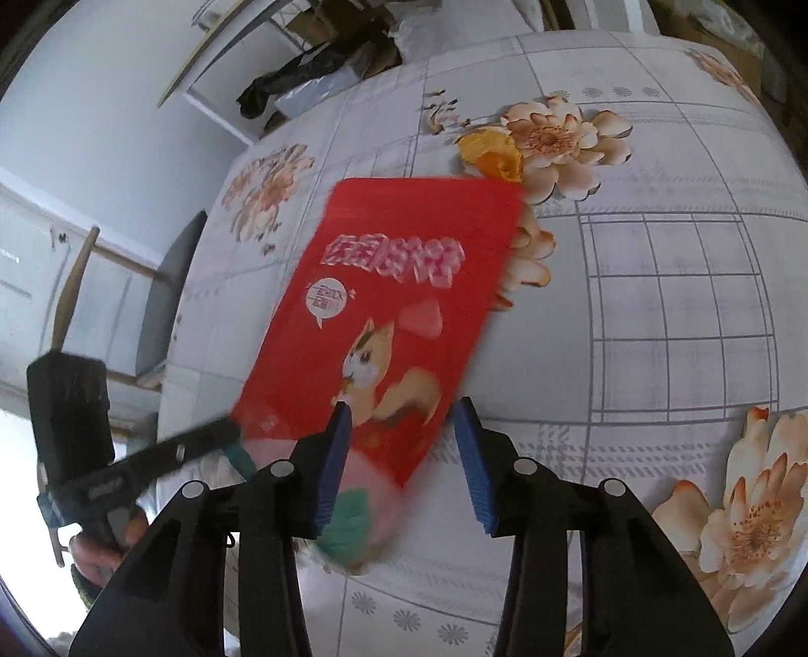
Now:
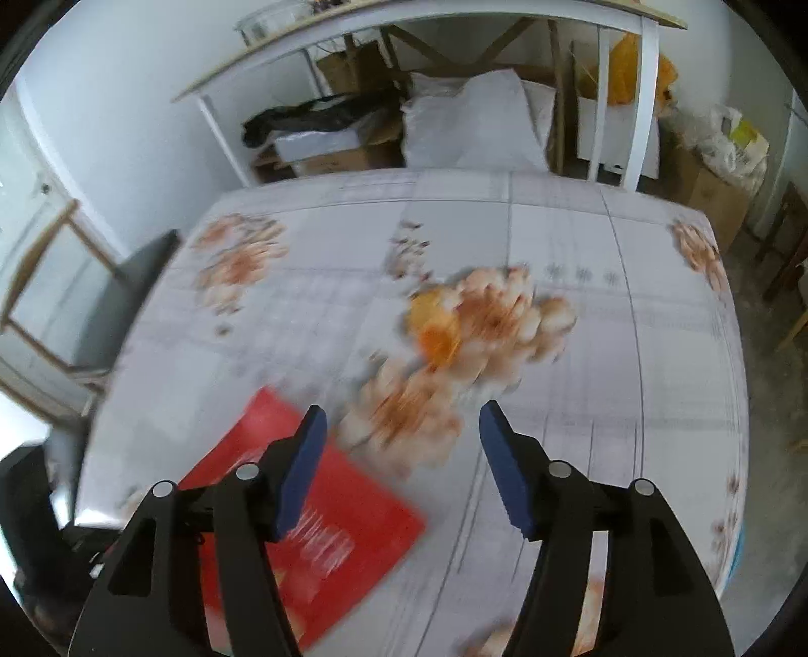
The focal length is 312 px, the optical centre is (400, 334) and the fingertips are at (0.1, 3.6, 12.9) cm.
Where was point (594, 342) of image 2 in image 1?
[657, 142]
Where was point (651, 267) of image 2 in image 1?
[684, 82]
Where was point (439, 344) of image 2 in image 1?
[502, 164]
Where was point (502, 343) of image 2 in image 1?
[567, 155]
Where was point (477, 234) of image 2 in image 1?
[504, 81]
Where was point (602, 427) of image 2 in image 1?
[701, 215]
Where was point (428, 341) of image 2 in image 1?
[490, 166]
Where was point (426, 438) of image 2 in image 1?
[521, 253]
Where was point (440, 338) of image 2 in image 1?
[501, 160]
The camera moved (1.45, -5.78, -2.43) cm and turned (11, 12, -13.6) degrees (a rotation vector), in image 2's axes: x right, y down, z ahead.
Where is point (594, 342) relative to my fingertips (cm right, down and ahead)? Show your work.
Same point in image 1: (657, 142)
Lens distortion: too large to triangulate
Depth ≈ 17.8 cm
Right of the camera ≈ 12.8 cm
Down from the camera ≈ 0.5 cm
Offset = (right, down, depth) - fingertips = (12.8, 0.5, 17.8) - (0.1, 3.6, 12.9) = (12.7, -3.1, 4.9) cm
Between the fingers? no
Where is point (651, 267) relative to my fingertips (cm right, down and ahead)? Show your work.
Same point in image 1: (684, 82)
Lens distortion: too large to triangulate
Depth ≈ 19.3 cm
Right of the camera ≈ 21.0 cm
Down from the camera ≈ -5.6 cm
Offset = (right, down, depth) - fingertips = (21.0, -5.6, 19.3) - (0.1, 3.6, 12.9) = (20.9, -9.2, 6.4) cm
Between the fingers? no
